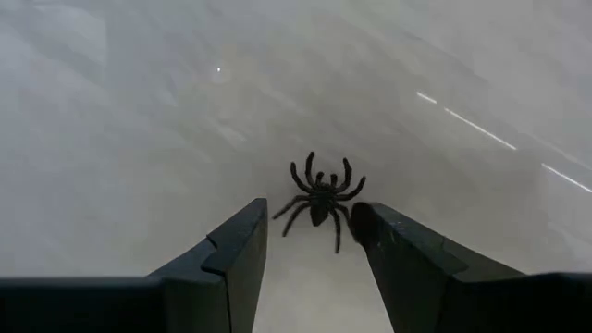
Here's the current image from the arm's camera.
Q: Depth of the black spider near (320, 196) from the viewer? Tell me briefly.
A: 0.11 m.
